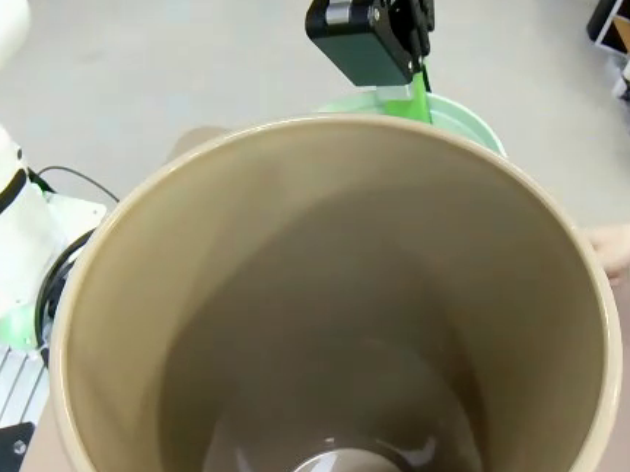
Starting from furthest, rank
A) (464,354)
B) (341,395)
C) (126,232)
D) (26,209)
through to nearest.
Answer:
(26,209), (341,395), (464,354), (126,232)

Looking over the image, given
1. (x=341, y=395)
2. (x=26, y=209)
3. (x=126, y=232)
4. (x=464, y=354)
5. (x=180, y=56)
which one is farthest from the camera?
(x=180, y=56)

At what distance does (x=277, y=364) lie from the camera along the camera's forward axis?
0.149m

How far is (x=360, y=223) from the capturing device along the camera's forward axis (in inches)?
5.15

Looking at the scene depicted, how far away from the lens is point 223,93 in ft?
6.484

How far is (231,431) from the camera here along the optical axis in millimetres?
146

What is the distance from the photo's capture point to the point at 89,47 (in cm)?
210.1

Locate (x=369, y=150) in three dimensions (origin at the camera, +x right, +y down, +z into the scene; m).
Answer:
(0.012, -0.020, 0.119)

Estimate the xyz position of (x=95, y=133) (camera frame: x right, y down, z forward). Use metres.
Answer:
(-0.797, -0.387, 1.799)

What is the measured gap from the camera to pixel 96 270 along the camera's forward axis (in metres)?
0.098

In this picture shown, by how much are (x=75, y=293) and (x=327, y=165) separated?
63 millimetres

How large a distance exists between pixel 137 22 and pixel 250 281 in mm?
2457

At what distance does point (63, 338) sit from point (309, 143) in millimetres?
67

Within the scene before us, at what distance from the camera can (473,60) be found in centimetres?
231.4

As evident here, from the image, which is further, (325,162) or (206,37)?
(206,37)

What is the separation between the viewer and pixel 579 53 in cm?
254.5

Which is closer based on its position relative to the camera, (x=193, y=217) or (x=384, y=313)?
(x=193, y=217)

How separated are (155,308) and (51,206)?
68.5cm

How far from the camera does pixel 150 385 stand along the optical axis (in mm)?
115

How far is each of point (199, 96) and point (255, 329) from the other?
194.4 cm

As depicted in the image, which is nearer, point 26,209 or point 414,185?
point 414,185

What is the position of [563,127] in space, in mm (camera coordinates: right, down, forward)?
(1083, -500, 2125)

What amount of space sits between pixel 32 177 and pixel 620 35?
3.034 m
